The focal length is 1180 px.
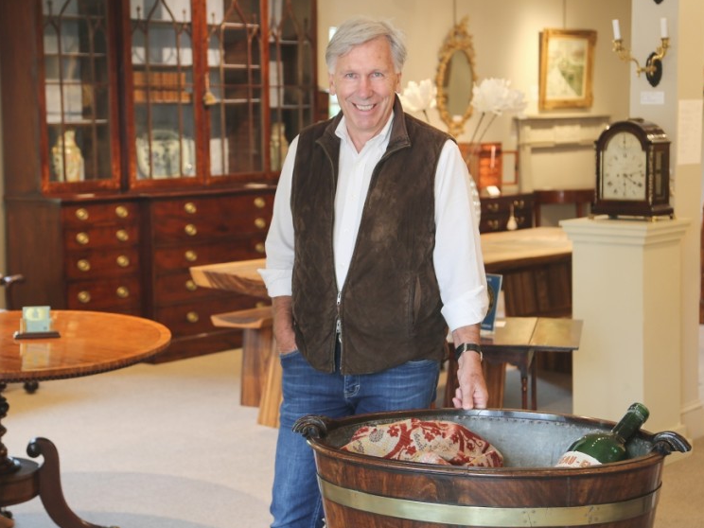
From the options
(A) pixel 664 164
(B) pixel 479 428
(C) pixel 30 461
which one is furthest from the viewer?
(A) pixel 664 164

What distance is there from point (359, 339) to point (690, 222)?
108 inches

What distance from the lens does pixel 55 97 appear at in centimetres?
636

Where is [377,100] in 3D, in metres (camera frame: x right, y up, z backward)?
(0.05, 0.33, -2.37)

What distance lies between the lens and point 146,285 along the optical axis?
21.9 ft

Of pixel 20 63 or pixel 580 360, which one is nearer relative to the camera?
pixel 580 360

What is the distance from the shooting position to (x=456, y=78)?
8866 millimetres

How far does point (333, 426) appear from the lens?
6.36 feet

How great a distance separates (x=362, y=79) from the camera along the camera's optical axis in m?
2.35

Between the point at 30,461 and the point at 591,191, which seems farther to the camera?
the point at 591,191

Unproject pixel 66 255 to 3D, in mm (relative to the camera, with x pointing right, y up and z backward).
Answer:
(-1512, 43, -6285)

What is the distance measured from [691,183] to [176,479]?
2.44 m

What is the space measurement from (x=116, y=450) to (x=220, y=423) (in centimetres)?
58

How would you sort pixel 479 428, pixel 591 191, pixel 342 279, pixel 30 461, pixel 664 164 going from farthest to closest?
pixel 591 191, pixel 664 164, pixel 30 461, pixel 342 279, pixel 479 428

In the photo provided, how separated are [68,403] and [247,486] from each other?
1.66m

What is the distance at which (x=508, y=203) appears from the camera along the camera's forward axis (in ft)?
29.1

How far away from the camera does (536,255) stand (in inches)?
229

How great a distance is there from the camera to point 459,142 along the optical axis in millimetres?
8814

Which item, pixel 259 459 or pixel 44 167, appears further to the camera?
pixel 44 167

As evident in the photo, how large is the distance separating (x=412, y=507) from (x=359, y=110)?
985 millimetres

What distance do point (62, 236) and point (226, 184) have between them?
4.03ft

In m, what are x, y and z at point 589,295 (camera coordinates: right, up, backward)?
(0.95, -0.13, -4.72)

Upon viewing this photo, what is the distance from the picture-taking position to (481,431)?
198cm
